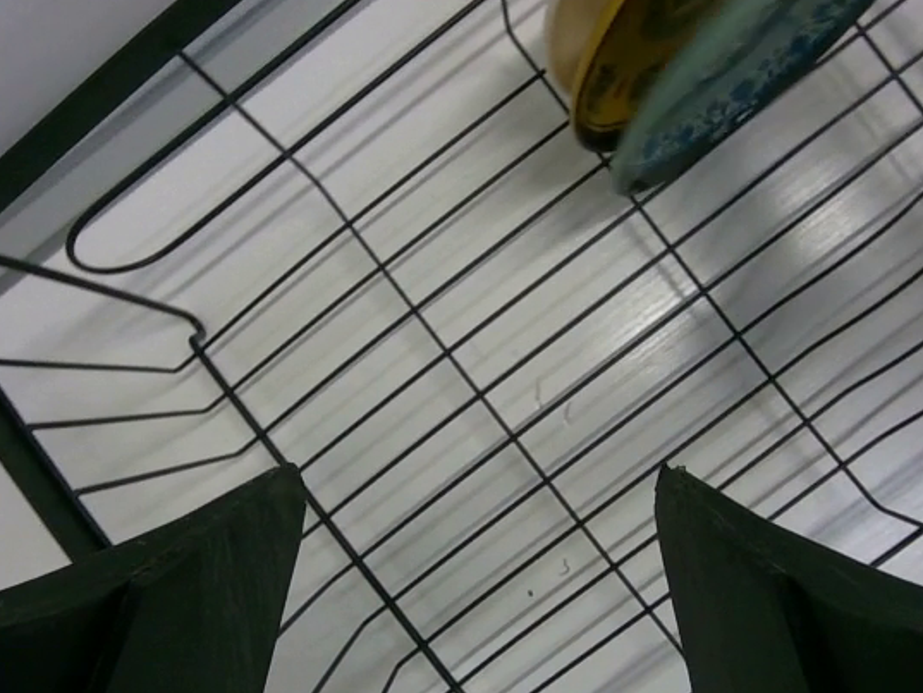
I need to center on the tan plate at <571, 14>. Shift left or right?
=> Right.
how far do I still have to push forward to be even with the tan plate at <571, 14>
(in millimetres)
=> 176 millimetres.
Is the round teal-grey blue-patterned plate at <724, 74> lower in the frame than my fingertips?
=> No.
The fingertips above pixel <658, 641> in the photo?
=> Yes.
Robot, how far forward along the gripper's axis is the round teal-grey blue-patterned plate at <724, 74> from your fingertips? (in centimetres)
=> 15.0 centimetres.
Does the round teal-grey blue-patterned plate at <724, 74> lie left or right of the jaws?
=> Right.
